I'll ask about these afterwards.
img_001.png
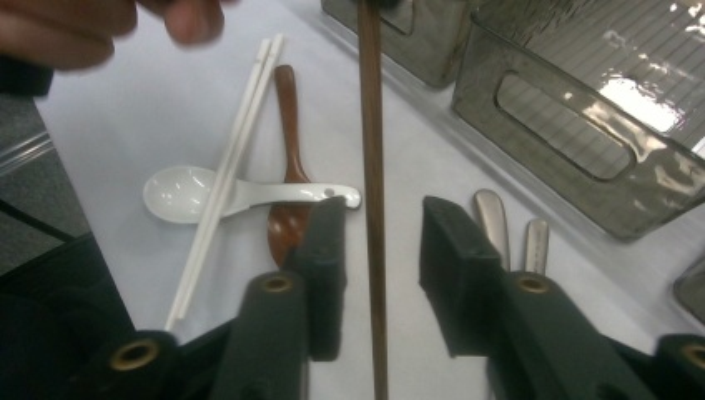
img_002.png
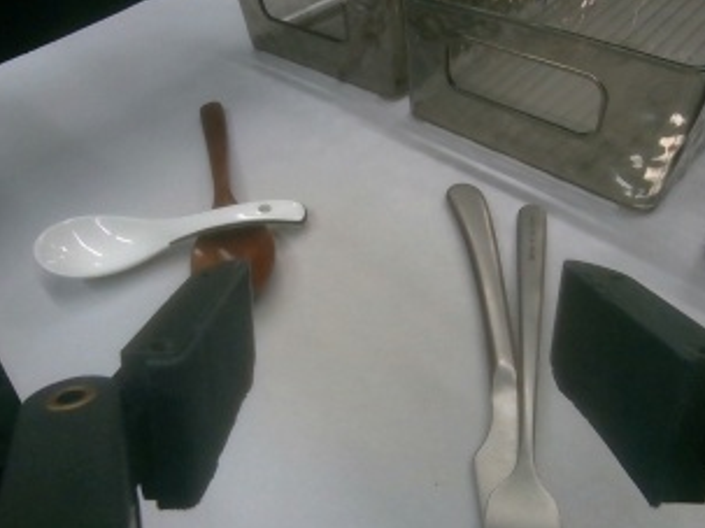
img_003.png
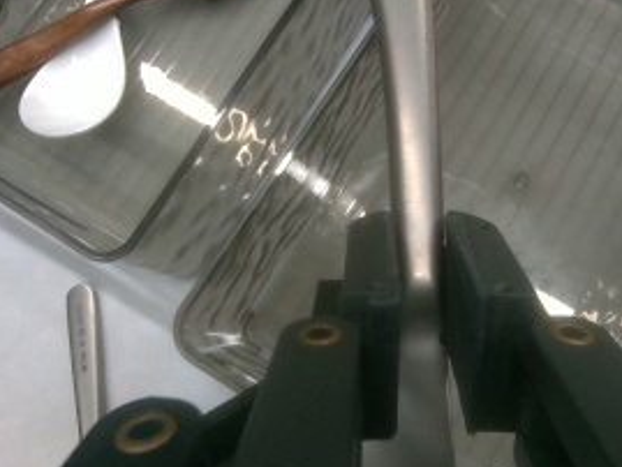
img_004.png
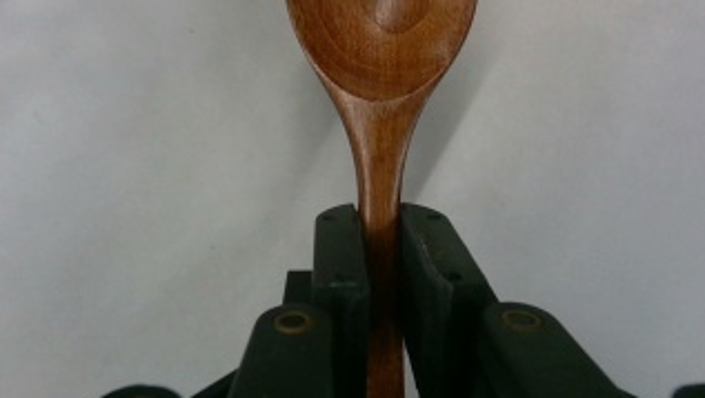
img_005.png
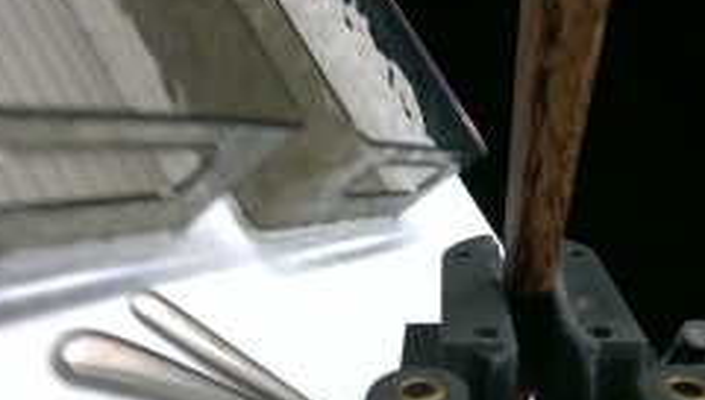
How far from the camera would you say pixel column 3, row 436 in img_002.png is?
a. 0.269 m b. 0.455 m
a.
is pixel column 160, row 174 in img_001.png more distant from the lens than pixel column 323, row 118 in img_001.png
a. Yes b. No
b.
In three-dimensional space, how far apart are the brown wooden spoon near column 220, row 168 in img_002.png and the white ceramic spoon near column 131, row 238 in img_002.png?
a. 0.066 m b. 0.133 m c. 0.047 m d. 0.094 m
a.
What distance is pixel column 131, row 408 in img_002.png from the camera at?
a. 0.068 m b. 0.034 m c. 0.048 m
a.
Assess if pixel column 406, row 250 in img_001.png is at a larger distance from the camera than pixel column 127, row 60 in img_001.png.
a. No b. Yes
a.
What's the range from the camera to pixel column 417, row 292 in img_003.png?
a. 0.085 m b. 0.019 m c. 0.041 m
a.
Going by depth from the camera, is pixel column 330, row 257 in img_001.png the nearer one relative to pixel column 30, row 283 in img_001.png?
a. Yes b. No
a.
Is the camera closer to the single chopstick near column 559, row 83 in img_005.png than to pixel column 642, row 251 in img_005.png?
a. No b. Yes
b.
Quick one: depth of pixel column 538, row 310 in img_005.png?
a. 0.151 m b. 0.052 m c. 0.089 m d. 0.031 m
c.
